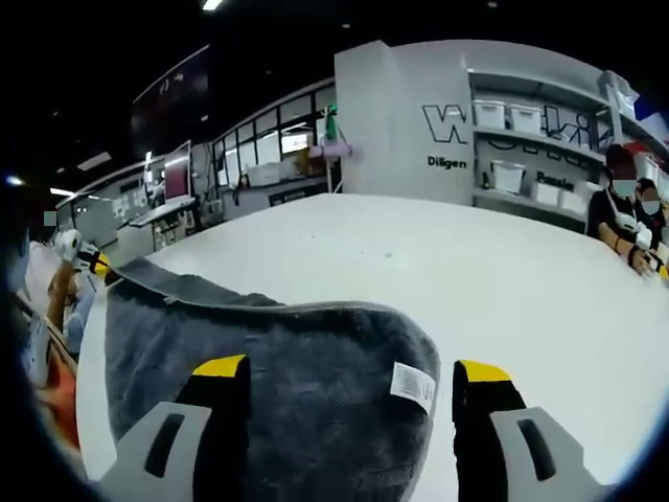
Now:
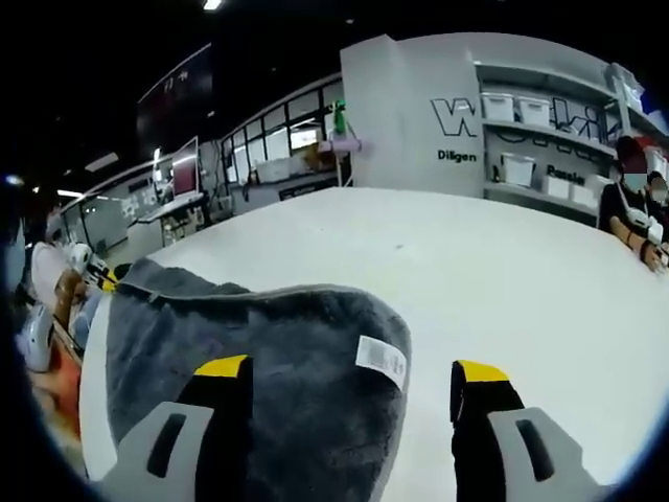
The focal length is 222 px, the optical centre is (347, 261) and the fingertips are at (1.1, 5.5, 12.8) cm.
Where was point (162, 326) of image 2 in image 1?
[163, 334]
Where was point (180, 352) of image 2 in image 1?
[190, 364]
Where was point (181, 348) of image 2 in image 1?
[191, 359]
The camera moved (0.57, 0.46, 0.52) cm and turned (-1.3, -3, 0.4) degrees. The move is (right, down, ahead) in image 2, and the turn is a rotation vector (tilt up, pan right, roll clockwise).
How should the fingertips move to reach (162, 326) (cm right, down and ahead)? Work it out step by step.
Match in image 1: (163, 334)
Lens distortion: too large to triangulate
Depth by eye: about 20.7 cm
Right of the camera: about -24.3 cm
Down from the camera: about 8.6 cm
Offset = (right, down, depth) - fingertips = (-24.3, 8.6, 20.7) - (1.1, 5.5, 12.8) = (-25.4, 3.1, 7.9) cm
Between the fingers? no
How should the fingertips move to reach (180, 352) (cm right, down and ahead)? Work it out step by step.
Match in image 1: (190, 364)
Lens distortion: too large to triangulate
Depth by eye: about 17.4 cm
Right of the camera: about -18.0 cm
Down from the camera: about 9.9 cm
Offset = (right, down, depth) - fingertips = (-18.0, 9.9, 17.4) - (1.1, 5.5, 12.8) = (-19.1, 4.4, 4.6) cm
Between the fingers? no
